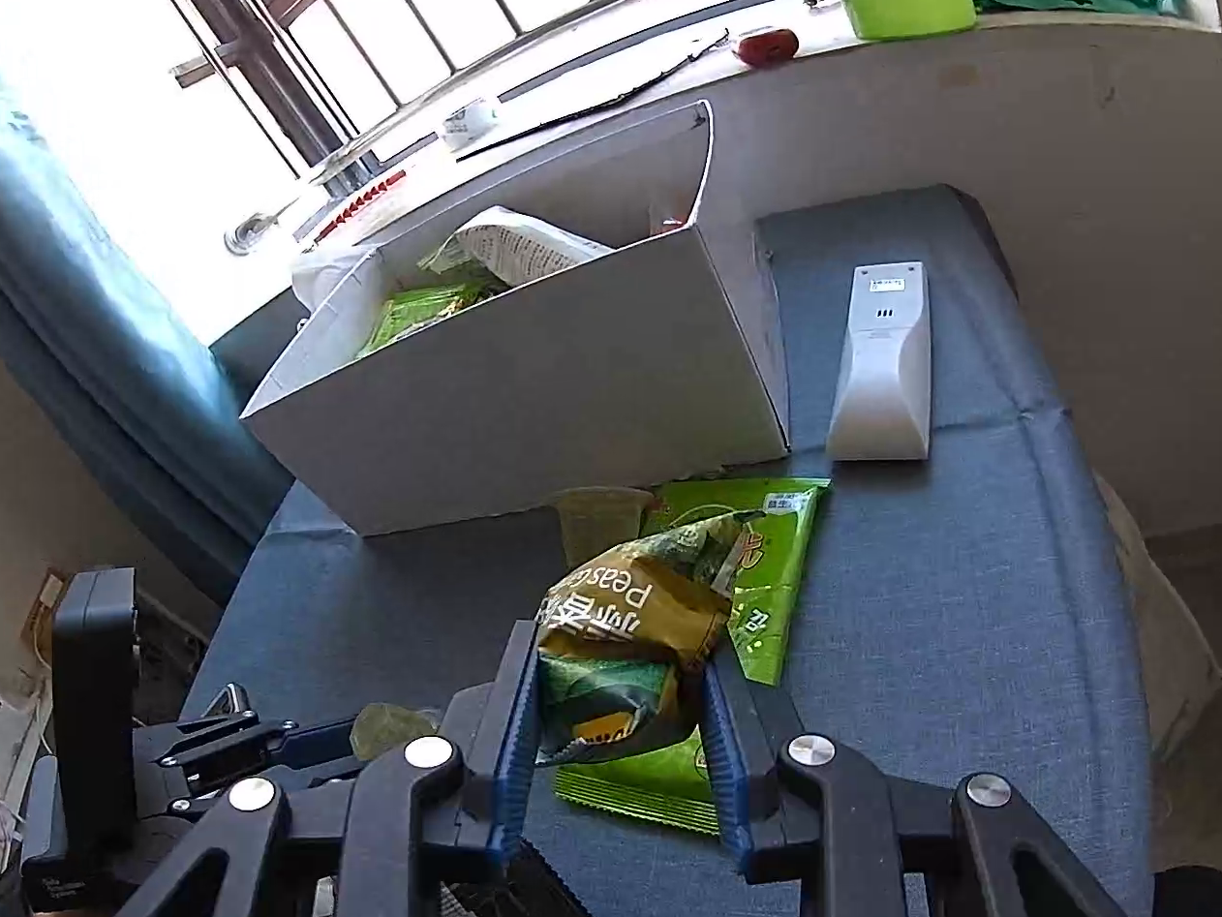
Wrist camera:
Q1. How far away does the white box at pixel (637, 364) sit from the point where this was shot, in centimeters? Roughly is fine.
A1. 23 centimeters.

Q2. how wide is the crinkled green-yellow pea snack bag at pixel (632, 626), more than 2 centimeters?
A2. Yes.

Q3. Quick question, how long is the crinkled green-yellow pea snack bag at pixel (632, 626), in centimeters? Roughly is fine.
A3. 5 centimeters.

